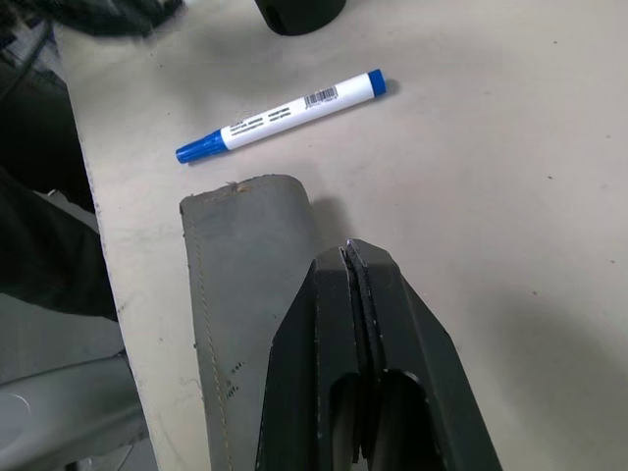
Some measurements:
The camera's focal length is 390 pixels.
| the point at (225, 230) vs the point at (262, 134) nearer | point at (225, 230) |
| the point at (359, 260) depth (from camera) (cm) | 8.4 |
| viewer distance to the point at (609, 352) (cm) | 13.1 |
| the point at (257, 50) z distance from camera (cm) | 26.6 |
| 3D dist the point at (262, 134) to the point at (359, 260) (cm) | 15.1 |
